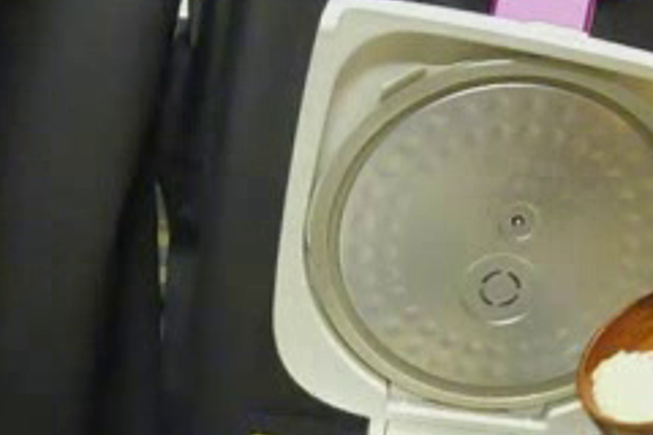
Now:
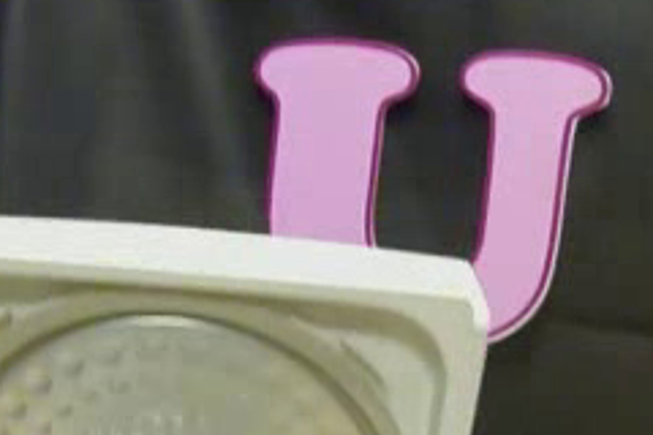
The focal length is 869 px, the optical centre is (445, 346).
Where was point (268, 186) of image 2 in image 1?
hidden
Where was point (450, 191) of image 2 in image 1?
hidden
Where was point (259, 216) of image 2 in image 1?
hidden
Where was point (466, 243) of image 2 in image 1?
out of view
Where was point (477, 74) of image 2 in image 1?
out of view
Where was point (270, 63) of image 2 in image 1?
out of view
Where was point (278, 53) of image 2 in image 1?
out of view
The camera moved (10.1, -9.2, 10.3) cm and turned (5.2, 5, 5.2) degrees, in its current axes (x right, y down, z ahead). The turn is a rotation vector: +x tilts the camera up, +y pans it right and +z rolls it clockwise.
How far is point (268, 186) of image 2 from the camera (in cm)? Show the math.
In image 1: hidden, so can't triangulate
Depth by eye ≈ 72.6 cm
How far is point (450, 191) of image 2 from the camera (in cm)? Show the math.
In image 1: hidden, so can't triangulate
Depth by eye ≈ 70.9 cm
